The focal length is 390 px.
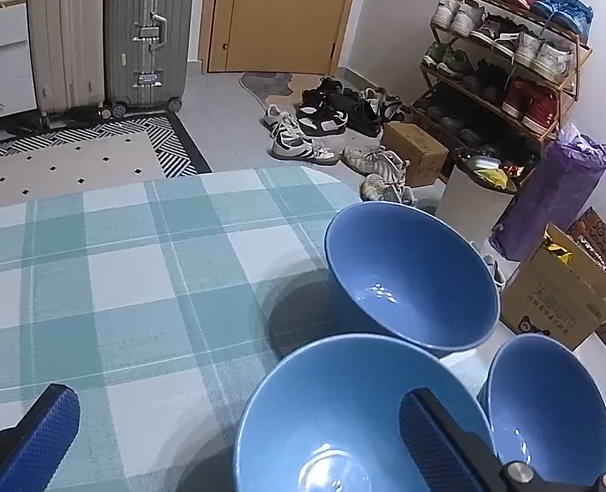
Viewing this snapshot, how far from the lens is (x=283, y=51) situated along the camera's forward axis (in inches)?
102.32

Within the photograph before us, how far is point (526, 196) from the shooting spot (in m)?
1.512

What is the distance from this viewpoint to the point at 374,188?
1.631 meters

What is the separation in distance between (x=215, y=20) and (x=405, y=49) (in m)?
1.303

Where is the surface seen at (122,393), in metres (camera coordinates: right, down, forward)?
(-0.159, 0.132, 0.297)

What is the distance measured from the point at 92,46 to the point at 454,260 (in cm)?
178.9

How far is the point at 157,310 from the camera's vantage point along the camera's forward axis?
1.226 ft

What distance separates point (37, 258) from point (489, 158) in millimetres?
1521

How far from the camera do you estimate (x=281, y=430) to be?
10.10 inches

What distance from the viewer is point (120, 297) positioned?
0.372 meters

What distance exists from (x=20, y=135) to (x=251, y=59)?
1.685m

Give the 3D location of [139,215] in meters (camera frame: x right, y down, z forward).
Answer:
(-0.213, -0.043, 0.472)

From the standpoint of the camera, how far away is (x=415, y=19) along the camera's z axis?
86.63 inches

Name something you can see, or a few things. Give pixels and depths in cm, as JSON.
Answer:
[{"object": "checked tablecloth", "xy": [10, 285], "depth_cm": 33.8}]

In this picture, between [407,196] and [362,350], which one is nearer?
[362,350]

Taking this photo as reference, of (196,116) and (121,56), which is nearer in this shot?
(121,56)

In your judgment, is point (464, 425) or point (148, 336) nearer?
point (464, 425)

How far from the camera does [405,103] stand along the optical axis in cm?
249.7
